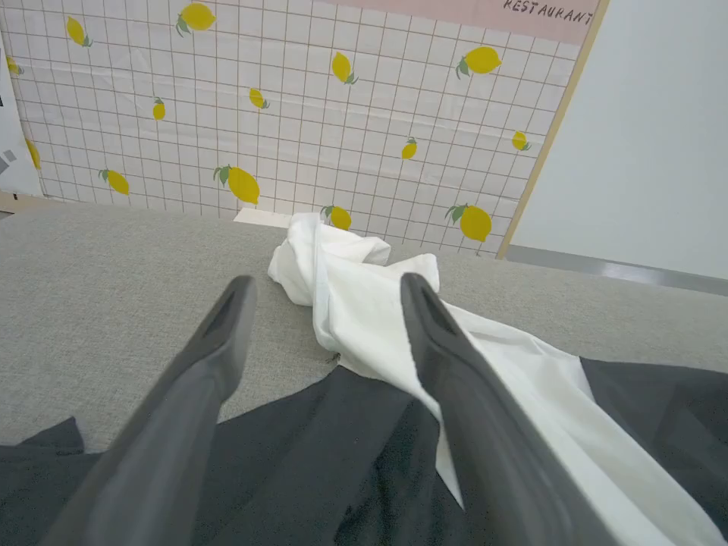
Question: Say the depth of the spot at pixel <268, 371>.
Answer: 25.6 cm

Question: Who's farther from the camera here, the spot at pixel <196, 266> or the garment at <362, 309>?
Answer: The spot at pixel <196, 266>

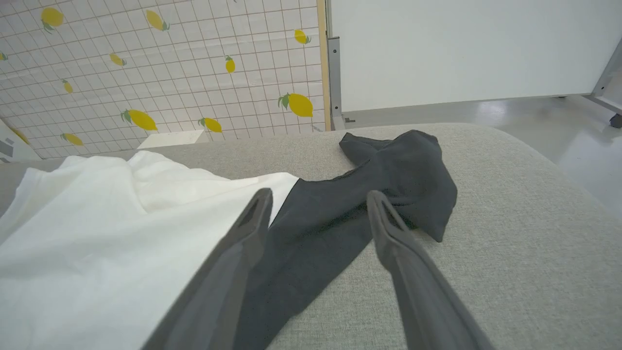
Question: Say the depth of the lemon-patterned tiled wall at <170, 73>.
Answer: 76.7 cm

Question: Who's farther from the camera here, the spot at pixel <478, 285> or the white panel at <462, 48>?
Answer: The white panel at <462, 48>

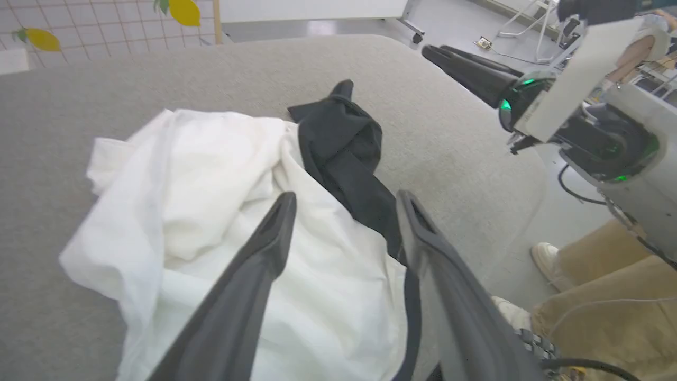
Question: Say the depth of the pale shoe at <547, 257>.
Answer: 87.8 cm

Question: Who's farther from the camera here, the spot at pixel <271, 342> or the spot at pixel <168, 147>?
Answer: The spot at pixel <168, 147>

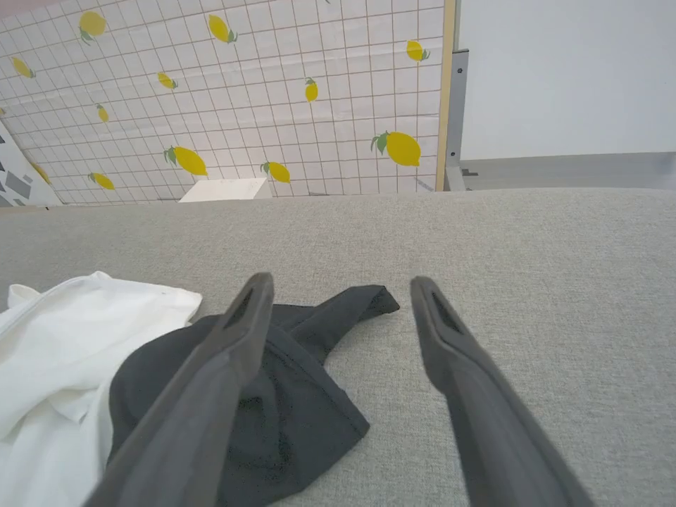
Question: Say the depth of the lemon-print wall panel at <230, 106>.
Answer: 84.5 cm

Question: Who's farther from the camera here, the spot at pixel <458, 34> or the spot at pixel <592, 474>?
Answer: The spot at pixel <458, 34>

